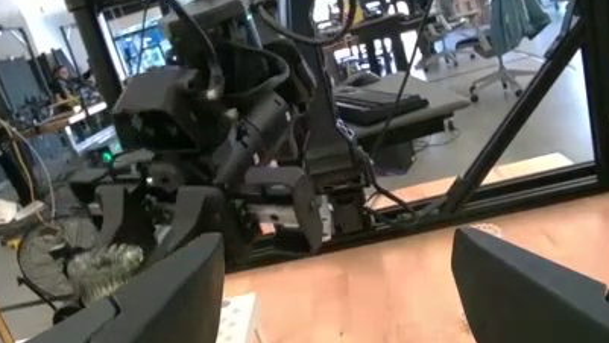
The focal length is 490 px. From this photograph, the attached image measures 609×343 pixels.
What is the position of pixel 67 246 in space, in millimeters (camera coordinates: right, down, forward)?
(-1166, 370, 2382)

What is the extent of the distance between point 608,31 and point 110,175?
604 millimetres

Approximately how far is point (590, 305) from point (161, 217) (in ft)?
0.93

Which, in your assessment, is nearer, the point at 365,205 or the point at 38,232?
the point at 365,205

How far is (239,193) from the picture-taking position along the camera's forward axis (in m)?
0.29

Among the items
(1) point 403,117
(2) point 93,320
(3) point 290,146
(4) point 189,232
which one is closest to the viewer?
(2) point 93,320

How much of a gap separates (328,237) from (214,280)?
2.072 ft

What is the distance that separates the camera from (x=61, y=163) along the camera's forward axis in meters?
4.46

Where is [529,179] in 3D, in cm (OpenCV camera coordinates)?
(32.8, 1.2, 72.7)

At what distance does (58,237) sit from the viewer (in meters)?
2.43

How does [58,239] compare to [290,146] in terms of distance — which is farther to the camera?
[58,239]

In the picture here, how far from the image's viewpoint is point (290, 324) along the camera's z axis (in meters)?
0.58

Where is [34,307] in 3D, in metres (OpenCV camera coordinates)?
(-1.544, 0.777, 2.760)

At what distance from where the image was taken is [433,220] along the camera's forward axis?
2.290 ft

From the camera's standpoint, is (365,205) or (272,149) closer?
(272,149)

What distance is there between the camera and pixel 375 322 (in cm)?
54.0

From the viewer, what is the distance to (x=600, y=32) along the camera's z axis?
23.99 inches

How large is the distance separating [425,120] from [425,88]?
17.0 cm

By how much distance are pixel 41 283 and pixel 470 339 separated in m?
2.48

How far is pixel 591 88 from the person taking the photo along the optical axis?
2.097 feet

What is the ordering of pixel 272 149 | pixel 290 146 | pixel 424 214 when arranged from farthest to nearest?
pixel 424 214, pixel 290 146, pixel 272 149

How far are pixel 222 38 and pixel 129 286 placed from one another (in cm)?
27.2

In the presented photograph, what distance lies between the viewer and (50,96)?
15.432 feet
